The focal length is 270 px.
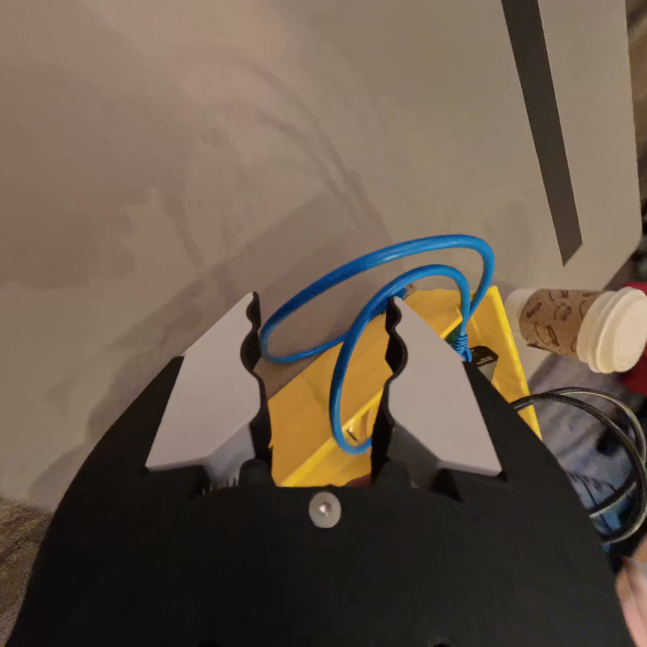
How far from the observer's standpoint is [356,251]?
0.255 metres

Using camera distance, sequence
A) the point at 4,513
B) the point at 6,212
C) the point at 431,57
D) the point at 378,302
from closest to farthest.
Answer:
1. the point at 378,302
2. the point at 6,212
3. the point at 431,57
4. the point at 4,513

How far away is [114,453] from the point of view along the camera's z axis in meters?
0.062

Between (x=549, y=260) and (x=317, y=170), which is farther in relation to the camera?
(x=549, y=260)

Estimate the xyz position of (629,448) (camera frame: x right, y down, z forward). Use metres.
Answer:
(0.244, 0.100, 0.216)

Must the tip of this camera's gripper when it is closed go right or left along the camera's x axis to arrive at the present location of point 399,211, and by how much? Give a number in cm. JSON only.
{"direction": "right", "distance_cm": 7.3}

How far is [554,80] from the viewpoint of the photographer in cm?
29.9

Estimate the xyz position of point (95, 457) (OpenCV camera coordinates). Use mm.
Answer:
(-51, 30, 61)

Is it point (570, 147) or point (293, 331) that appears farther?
point (570, 147)

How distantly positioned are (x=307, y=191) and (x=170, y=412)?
20.2 centimetres

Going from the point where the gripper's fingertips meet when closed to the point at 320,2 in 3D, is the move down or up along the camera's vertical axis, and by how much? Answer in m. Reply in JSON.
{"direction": "up", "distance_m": 0.215}

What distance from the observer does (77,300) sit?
180 mm

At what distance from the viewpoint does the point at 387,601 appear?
0.040 m

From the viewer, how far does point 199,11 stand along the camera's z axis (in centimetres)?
16.9

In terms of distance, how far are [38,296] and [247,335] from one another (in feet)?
0.553

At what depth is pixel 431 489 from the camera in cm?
6.6

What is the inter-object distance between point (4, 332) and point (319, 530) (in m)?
0.234

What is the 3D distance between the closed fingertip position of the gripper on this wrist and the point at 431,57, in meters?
0.251

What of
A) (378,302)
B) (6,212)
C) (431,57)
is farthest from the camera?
(431,57)

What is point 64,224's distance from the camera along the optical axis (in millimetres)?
168

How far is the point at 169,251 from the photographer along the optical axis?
0.194 meters

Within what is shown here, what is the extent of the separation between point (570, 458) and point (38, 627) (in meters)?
3.389

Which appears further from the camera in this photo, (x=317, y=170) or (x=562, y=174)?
(x=562, y=174)

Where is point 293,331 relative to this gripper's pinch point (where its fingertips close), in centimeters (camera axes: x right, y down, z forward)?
(-2.8, 2.2, 9.6)

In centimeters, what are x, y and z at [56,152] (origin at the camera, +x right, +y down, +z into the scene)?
(-15.7, -10.0, 15.9)

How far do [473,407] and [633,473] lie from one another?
0.888 feet

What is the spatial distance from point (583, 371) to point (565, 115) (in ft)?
8.130
